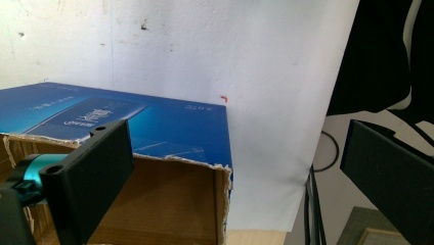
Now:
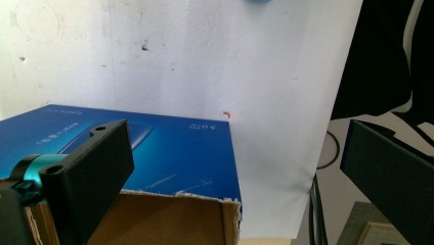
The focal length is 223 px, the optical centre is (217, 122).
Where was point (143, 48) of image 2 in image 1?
[143, 27]
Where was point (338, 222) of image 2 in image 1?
[335, 227]
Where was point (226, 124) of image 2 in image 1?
[223, 107]
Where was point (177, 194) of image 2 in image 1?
[166, 157]
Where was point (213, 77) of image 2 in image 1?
[211, 59]
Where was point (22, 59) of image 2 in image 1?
[21, 35]
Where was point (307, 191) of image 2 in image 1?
[303, 184]
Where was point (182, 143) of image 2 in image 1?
[177, 119]
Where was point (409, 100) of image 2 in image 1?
[408, 96]
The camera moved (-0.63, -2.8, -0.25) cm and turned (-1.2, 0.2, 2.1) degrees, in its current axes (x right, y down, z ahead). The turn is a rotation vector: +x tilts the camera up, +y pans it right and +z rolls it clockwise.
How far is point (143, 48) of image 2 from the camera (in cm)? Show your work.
In image 1: (143, 27)
Lens distortion: small
Corrected for the turn = (143, 27) rotated by (1.2, -0.2, -2.1) degrees = (138, 24)
Disparity in y = 24 - 48 = -24 px
Pixels from centre = 24 - 122 = -98 px
Depth = (focal length * move down - pixels from centre * move ahead) / disparity = (223 * (-2.8) - (-98) * (-0.25)) / (-24) = (-624.4 - 24.5) / (-24) = -648.9 / (-24) = 27.0 cm
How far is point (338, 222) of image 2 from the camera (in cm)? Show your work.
In image 1: (335, 227)
Lens distortion: small
Corrected for the turn = (335, 227) rotated by (1.2, -0.2, -2.1) degrees = (337, 217)
Disparity in y = 217 - 222 = -5 px, too small to triangulate
Estimated depth: about 121.1 cm
